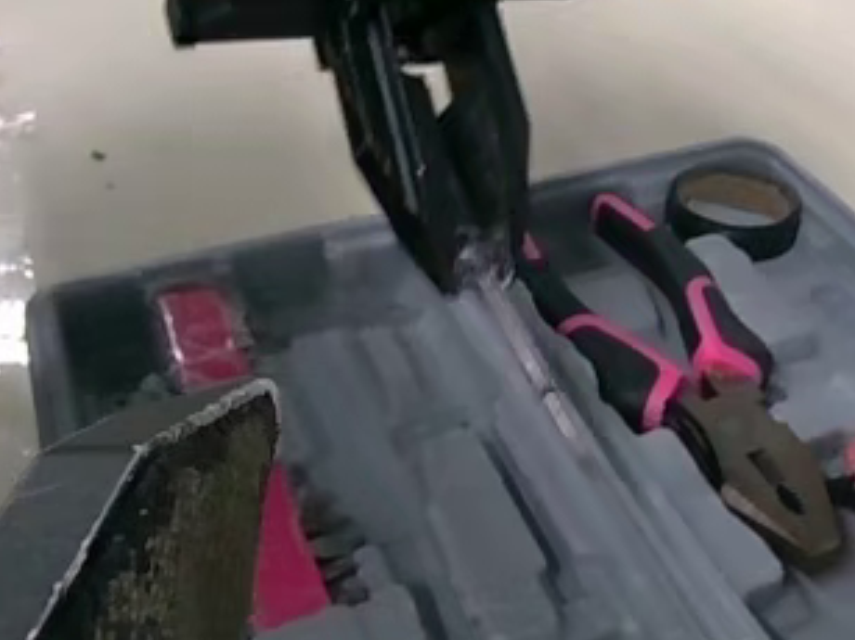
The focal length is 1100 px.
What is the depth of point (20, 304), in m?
0.334
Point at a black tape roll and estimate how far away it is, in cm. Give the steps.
Location: (706, 193)
Opposite edges: (669, 190), (797, 227)
Apparent size = √((797 - 669)² + (227 - 190)²) = 133 px
Real size ≈ 4.4 cm
Distance = focal length × real size / apparent size = 1100 × 4.4 / 133 = 36.4 cm
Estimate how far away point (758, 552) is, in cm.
25.0
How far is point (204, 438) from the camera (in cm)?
8.3
